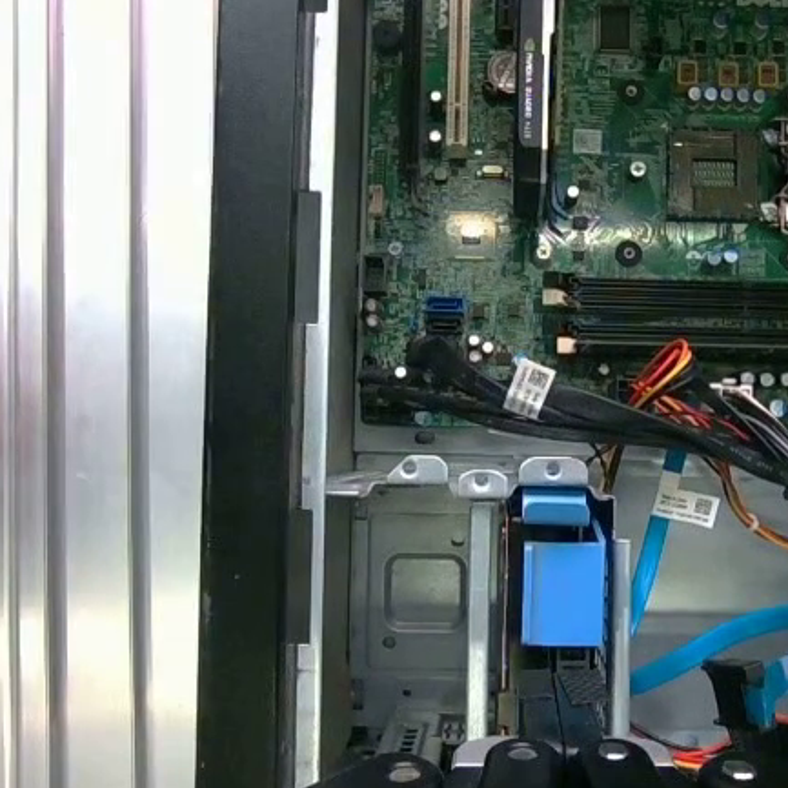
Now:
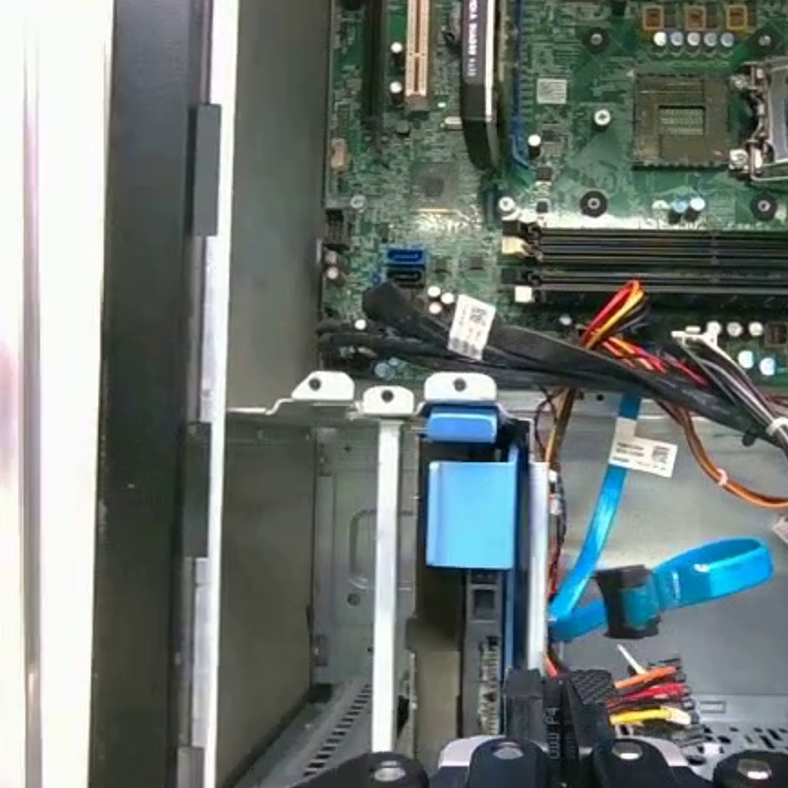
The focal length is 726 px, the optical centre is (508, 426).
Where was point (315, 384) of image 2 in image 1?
[409, 468]
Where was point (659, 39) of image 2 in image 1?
[693, 93]
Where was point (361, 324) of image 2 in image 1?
[401, 372]
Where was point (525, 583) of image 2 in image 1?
[611, 657]
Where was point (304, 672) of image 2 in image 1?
[346, 718]
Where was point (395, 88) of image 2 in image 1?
[435, 136]
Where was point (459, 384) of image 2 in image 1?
[552, 469]
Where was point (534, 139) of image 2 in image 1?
[572, 190]
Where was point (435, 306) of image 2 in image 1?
[475, 355]
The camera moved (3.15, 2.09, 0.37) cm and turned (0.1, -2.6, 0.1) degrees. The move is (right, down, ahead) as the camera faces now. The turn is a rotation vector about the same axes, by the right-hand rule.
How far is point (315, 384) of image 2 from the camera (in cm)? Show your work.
In image 1: (409, 468)
Lens distortion: small
Without the rotation = (409, 468) rotated by (-0.1, 2.6, -0.1) degrees = (442, 469)
Parallax in x = 442 − 315 = 127 px
Pixels from centre = 442 − 508 = -66 px
Depth = (focal length × move right − pixels from centre × move ahead) ÷ parallax = (726 × 3.15 − (-66) × 0.37) ÷ 127 = (2286.9 − (-24.42)) ÷ 127 = 2311.32 ÷ 127 = 18.2 cm
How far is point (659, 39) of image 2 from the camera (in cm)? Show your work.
In image 1: (693, 93)
Lens distortion: small
Without the rotation = (693, 93) rotated by (-0.1, 2.6, -0.1) degrees = (728, 90)
Parallax in x = 728 − 659 = 69 px
Pixels from centre = 728 − 508 = 220 px
Depth = (focal length × move right − pixels from centre × move ahead) ÷ parallax = (726 × 3.15 − 220 × 0.37) ÷ 69 = (2286.9 − 81.4) ÷ 69 = 2205.5 ÷ 69 = 32.0 cm
